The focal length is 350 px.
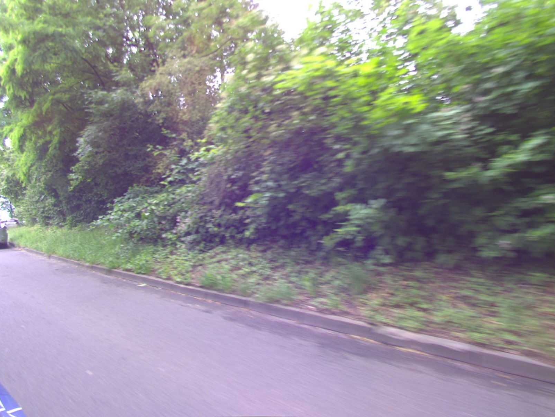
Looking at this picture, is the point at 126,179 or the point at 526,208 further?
the point at 126,179

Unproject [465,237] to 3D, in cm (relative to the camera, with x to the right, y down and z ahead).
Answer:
(266, 40, 505)

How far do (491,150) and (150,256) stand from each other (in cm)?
678

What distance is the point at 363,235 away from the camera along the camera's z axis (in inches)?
221

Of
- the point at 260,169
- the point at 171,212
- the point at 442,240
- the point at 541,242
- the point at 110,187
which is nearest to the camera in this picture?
the point at 541,242

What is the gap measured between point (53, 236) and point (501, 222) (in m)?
17.3

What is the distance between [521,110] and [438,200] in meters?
1.72

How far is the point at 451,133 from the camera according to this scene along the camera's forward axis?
4680 millimetres

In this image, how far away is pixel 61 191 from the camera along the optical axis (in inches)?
636

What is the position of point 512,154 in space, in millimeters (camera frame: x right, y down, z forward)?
(3367, -755, 5145)

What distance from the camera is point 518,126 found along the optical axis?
17.2 feet

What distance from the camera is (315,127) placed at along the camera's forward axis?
20.9 feet

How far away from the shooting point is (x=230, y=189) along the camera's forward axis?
7638mm

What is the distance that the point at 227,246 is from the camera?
25.6 feet

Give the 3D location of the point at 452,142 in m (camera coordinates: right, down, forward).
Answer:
(2.46, -0.91, 5.00)

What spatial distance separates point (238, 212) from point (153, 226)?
2723mm

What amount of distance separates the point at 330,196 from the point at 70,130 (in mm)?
15283

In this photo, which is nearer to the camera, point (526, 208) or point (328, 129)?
point (526, 208)

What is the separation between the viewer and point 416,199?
546cm

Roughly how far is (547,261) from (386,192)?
2.08 metres

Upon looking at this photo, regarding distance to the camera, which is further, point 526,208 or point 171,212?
point 171,212

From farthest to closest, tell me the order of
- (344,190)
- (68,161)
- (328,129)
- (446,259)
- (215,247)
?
(68,161) > (215,247) > (328,129) > (344,190) > (446,259)

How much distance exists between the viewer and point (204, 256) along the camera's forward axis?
25.2 feet
